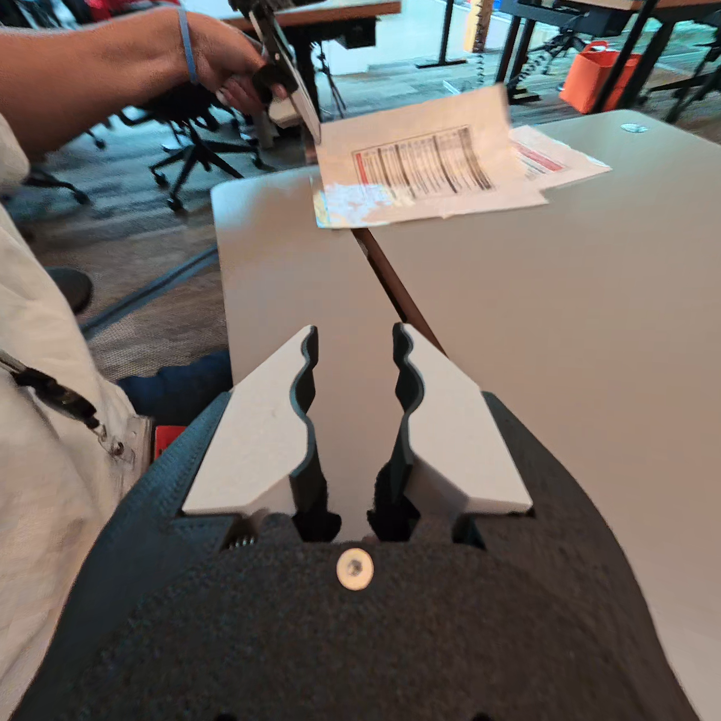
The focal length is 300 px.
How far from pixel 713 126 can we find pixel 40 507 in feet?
12.281

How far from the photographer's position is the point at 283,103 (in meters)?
0.421

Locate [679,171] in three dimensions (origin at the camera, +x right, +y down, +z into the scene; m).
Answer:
(0.451, -0.268, 0.428)

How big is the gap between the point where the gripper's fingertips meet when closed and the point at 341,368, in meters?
0.109

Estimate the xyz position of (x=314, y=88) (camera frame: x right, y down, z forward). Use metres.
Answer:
(-0.190, -1.115, 1.238)

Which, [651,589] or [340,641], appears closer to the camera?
[340,641]

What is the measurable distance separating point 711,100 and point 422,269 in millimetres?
3915

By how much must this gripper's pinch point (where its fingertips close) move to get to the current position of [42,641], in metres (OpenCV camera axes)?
(-0.193, 0.186, 0.032)

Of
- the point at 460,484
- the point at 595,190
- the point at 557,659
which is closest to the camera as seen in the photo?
the point at 557,659

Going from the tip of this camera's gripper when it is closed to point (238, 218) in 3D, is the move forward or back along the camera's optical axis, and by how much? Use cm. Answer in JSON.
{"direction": "forward", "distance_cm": 24.2}

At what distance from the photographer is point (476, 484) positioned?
0.219ft

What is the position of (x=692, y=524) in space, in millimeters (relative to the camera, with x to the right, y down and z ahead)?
(201, 100, 184)

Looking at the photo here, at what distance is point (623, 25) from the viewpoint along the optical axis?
146.5 cm

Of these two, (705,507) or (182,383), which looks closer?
(705,507)

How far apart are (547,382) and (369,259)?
0.717 feet

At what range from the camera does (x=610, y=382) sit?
24.2cm

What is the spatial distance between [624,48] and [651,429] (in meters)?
2.007

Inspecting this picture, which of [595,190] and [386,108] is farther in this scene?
[386,108]

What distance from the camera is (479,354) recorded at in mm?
261

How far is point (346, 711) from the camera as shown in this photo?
0.121 feet

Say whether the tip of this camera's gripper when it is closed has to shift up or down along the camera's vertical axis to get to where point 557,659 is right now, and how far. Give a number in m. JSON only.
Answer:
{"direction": "down", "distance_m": 0.055}

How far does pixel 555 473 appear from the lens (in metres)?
0.069

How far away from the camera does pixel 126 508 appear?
62mm

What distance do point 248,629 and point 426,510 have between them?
1.65 inches

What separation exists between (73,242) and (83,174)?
81.1cm

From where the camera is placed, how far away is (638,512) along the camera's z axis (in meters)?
0.188

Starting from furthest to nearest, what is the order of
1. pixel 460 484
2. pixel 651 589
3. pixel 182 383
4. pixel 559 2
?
pixel 559 2
pixel 182 383
pixel 651 589
pixel 460 484
